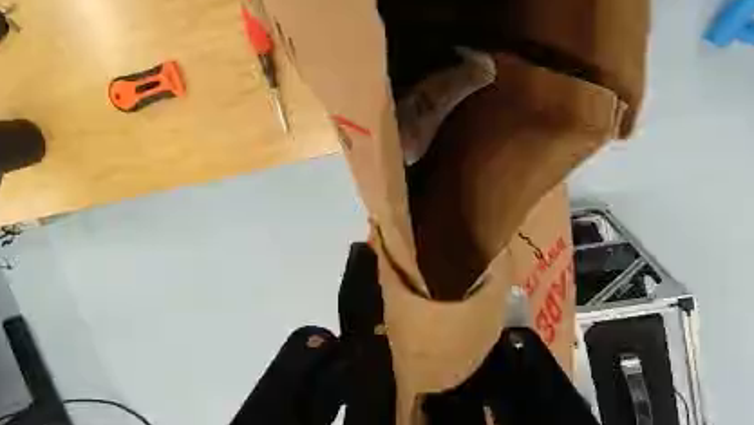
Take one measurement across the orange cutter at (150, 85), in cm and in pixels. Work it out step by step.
Real size ≈ 11.1 cm
Endpoints: (109, 98), (184, 75)
Size in pixels = √((184 - 109)² + (98 - 75)²) = 78 px
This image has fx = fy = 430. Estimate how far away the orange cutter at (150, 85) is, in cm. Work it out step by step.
Distance from the camera = focal length · real size / size in pixels = 430 · 11.1 / 78 = 61.2 cm
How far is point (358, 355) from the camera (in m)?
0.120
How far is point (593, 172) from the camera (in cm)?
123.0
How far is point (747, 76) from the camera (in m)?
1.133
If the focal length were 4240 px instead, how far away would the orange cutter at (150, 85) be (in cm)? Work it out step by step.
Distance from the camera = focal length · real size / size in pixels = 4240 · 11.1 / 78 = 603.4 cm
